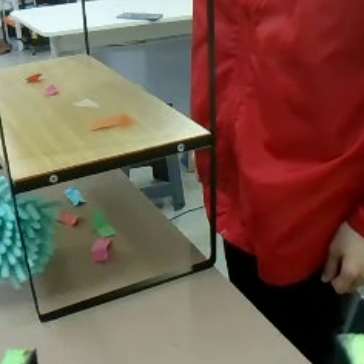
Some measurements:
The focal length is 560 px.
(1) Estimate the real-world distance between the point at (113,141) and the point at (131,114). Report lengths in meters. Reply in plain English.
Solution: Straight-line distance, the point at (113,141) to the point at (131,114): 0.068 meters.
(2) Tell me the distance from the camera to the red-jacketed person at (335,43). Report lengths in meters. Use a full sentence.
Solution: The estimated depth of the red-jacketed person at (335,43) from the camera is 0.556 meters.
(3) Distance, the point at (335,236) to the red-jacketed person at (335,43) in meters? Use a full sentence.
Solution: A string stretched from the point at (335,236) to the red-jacketed person at (335,43) would measure 0.246 meters.
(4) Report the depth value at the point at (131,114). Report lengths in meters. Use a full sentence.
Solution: The point at (131,114) lies at roughly 0.597 meters from the camera.
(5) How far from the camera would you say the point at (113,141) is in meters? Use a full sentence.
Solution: The point at (113,141) has a depth from the camera of 0.538 meters.
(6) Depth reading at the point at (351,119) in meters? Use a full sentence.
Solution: The z-distance from the camera to the point at (351,119) is 0.596 meters.
